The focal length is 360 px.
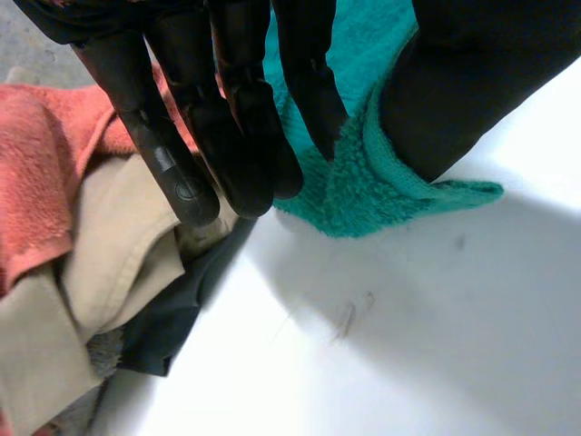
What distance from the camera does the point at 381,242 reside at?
6.82 inches

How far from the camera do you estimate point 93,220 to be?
0.193m

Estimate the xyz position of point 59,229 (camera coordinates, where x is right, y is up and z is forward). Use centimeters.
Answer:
(-12.0, -0.4, 18.3)

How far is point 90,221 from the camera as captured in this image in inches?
7.59

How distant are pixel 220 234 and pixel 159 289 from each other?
5.3cm

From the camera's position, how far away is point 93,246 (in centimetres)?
18.5

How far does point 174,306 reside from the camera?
21.8 cm

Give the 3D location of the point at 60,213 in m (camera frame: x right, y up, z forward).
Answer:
(-0.122, 0.004, 0.187)

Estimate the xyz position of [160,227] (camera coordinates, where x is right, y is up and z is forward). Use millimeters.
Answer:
(-66, -3, 178)

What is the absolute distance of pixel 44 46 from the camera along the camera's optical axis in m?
0.510

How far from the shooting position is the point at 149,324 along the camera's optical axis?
8.71 inches

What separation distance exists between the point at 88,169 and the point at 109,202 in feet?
0.141

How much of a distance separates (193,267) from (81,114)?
0.133 meters

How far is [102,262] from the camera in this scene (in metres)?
0.181

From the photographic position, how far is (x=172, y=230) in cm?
19.4

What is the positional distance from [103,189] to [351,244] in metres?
0.145

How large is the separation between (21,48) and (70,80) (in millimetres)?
66

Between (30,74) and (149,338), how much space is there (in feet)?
1.642
